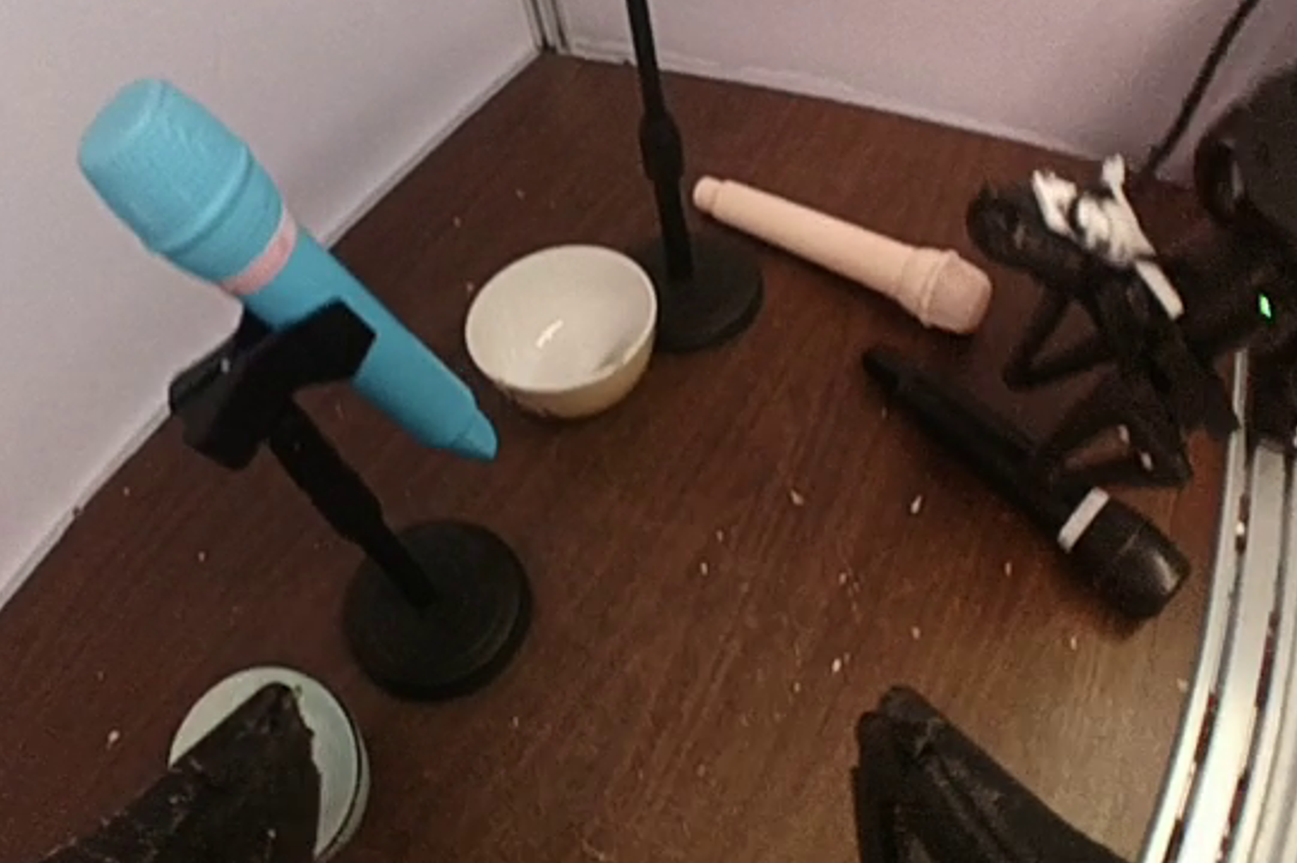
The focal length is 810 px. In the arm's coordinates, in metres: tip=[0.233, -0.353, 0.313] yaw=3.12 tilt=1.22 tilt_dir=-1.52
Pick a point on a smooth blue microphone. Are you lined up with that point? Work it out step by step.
Smooth blue microphone: at (272, 260)
Spot straight below the gripper: below the picture
Error right in the picture ≈ -0.109 m
Error up in the picture ≈ 0.156 m
Picture right, in the arm's axes = (cos(yaw), sin(yaw)) = (cos(3.12), sin(3.12)) = (-1.000, 0.022)
Picture up, in the arm's axes = (-sin(yaw), cos(yaw)) = (-0.022, -1.000)
Move = error right · picture right + error up · picture up = -0.109 · (-1.000, 0.022) + 0.156 · (-0.022, -1.000) = (0.106, -0.158) m
Goal = tip + move = (0.233, -0.353) + (0.106, -0.158) = (0.339, -0.511) m
Distance to move = √(0.106² + (-0.158)²) = 0.190 m
Lined up (within 0.02 m)? 0.190 ≥ 0.02, so no
